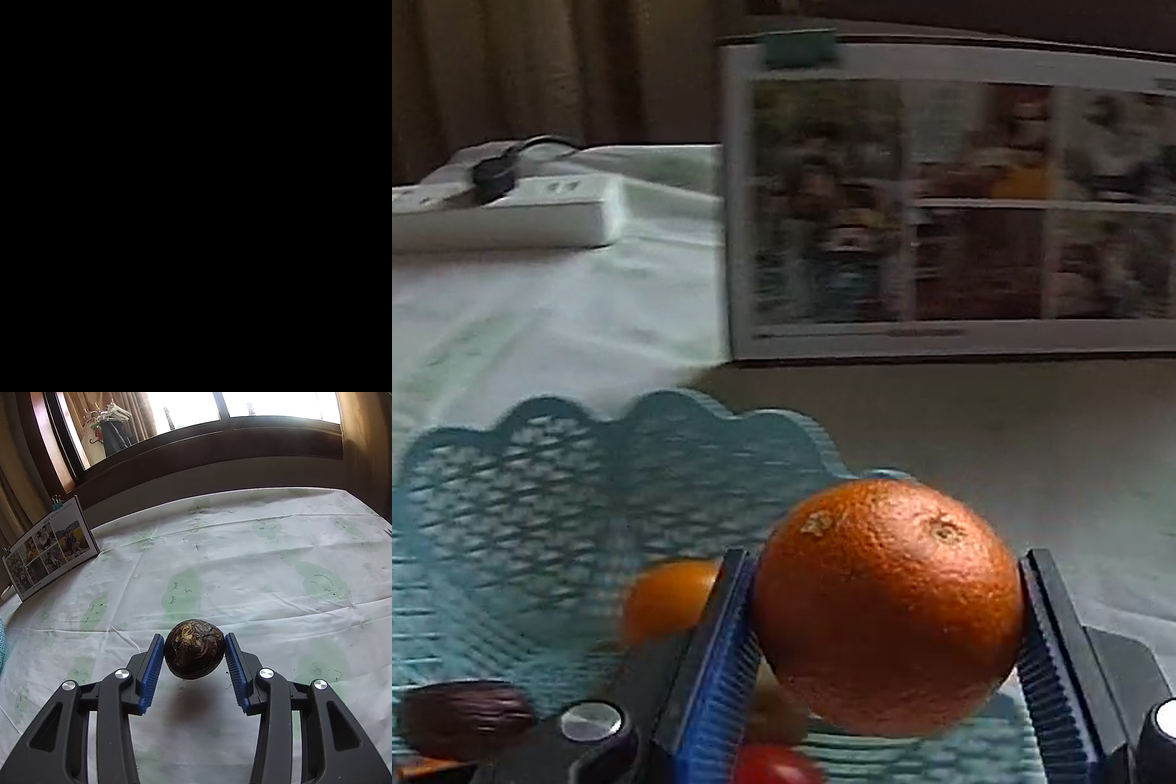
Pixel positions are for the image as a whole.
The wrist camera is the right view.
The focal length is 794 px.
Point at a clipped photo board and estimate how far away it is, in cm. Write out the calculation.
Location: (1023, 213)
Edge pixels: (1020, 48), (1027, 356)
Apparent span = sqrt((1027 - 1020)^2 + (356 - 48)^2) = 308 px
True span ≈ 14.0 cm
Distance = focal length * true span / apparent span = 794 * 14.0 / 308 = 36.1 cm
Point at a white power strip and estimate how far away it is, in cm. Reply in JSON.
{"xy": [484, 213], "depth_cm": 42.7}
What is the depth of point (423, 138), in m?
0.715
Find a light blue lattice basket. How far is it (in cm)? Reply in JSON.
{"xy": [479, 523], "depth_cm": 23.1}
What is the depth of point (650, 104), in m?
0.722
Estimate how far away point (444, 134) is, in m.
0.721
